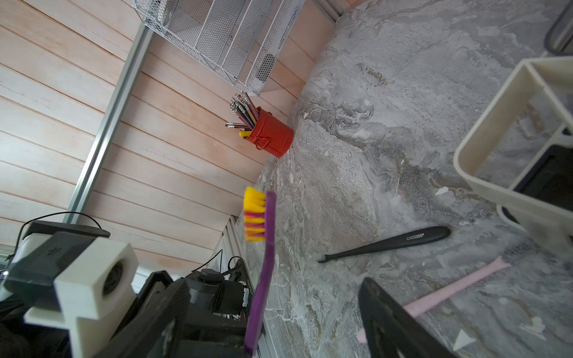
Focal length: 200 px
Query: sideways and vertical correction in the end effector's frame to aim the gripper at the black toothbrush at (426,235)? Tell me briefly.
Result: Move 16.7 centimeters to the right and 6.6 centimeters down.
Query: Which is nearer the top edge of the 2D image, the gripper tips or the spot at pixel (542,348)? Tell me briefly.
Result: The gripper tips are nearer the top of the 2D image than the spot at pixel (542,348).
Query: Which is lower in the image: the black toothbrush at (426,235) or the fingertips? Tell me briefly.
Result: In the image, the fingertips appear lower than the black toothbrush at (426,235).
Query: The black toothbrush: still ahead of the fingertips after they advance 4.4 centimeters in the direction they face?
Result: Yep.
